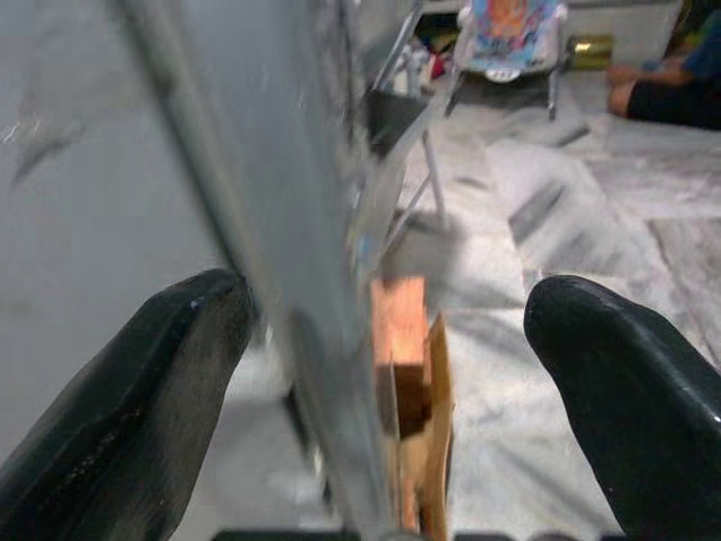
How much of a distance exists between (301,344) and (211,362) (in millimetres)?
86

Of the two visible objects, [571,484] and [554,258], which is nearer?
[571,484]

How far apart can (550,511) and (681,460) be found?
83.3 centimetres

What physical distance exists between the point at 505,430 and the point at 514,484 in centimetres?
9.6

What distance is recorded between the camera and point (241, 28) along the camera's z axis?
0.09m

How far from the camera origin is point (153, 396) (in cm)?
6.3

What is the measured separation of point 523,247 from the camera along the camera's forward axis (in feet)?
3.85

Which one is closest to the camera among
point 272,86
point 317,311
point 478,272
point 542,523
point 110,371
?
point 110,371

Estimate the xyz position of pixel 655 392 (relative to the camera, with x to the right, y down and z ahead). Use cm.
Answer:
(4.1, 1.7, 6.4)

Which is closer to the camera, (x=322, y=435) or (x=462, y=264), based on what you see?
(x=322, y=435)

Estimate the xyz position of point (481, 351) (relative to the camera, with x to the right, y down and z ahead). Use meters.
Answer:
(0.253, 0.170, 0.965)

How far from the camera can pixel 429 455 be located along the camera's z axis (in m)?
0.79

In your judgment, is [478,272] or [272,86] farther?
[478,272]

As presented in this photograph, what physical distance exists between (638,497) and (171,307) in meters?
0.08

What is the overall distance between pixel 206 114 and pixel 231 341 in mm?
50

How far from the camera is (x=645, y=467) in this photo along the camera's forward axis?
0.217 feet

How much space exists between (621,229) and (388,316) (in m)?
0.77

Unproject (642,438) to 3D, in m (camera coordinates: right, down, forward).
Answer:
(0.041, 0.025, 0.067)

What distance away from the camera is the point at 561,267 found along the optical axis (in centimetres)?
111.1

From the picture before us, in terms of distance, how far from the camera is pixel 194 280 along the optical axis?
86 mm

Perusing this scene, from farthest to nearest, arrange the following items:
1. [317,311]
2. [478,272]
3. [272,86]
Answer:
1. [478,272]
2. [317,311]
3. [272,86]

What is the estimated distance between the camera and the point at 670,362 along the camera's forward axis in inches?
2.51

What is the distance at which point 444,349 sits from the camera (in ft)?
3.02
